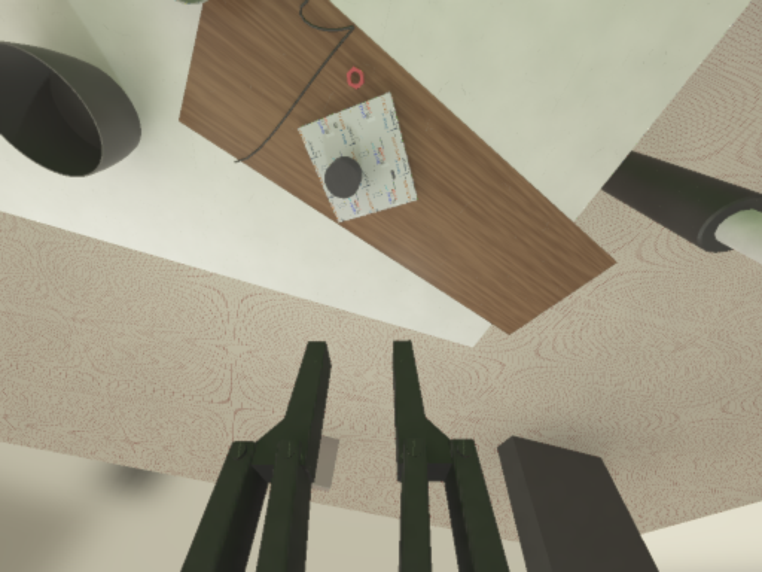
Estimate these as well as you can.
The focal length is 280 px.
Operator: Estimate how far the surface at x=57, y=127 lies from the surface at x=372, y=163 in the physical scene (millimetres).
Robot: 443 mm
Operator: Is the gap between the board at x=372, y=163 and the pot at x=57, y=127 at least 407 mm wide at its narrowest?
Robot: no
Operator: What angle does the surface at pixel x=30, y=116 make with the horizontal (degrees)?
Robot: 81°
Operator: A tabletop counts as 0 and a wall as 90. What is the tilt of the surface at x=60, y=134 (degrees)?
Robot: 77°
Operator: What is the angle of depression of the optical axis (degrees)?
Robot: 53°
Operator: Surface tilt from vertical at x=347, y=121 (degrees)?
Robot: 90°
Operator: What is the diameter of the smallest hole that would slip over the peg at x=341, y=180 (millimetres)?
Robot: 49 mm
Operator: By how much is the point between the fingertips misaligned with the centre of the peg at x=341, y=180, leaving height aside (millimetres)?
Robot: 68 mm
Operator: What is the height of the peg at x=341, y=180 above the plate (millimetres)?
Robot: 32 mm
